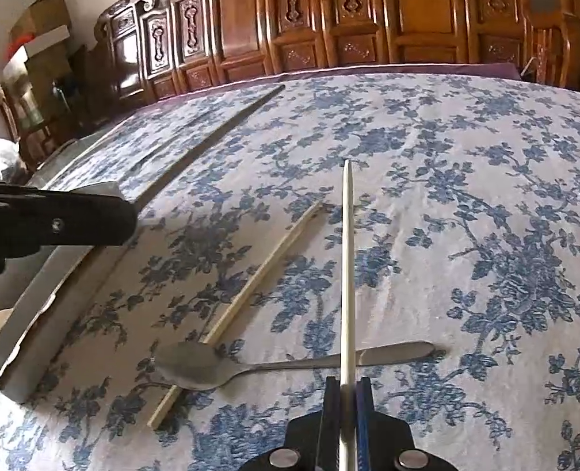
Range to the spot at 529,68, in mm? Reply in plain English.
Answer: From the viewpoint of this photo, the spot at 529,68 is 760 mm away.
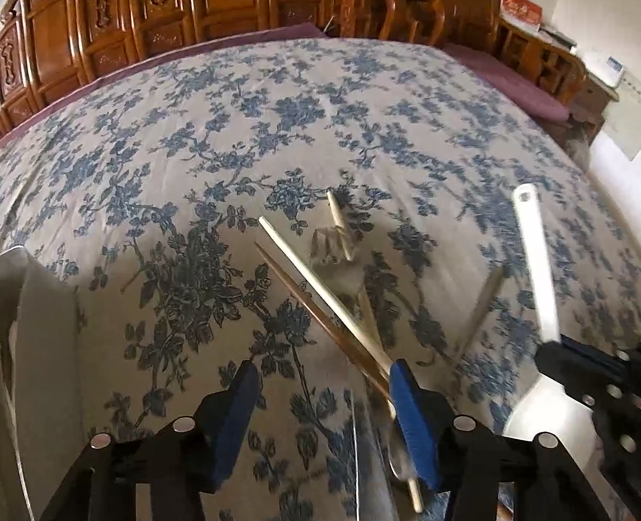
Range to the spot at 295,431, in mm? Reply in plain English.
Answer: From the viewpoint of this photo, the spot at 295,431 is 120 mm away.
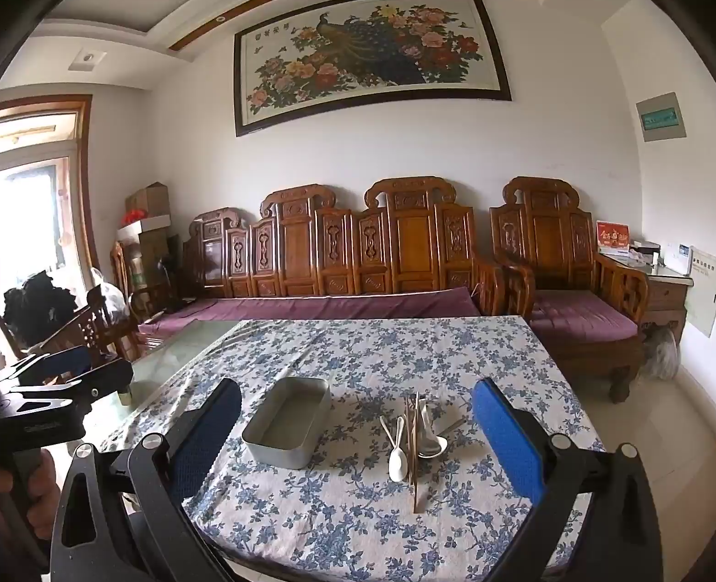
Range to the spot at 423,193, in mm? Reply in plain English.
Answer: From the viewpoint of this photo, the spot at 423,193 is 1493 mm away.
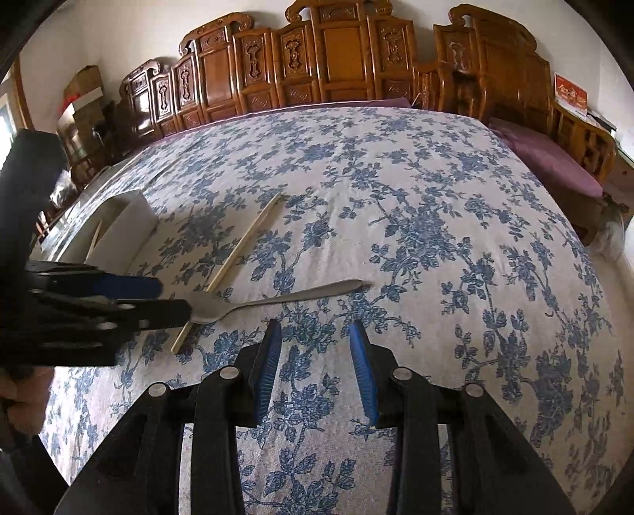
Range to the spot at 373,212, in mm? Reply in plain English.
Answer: From the viewpoint of this photo, the spot at 373,212 is 224 mm away.
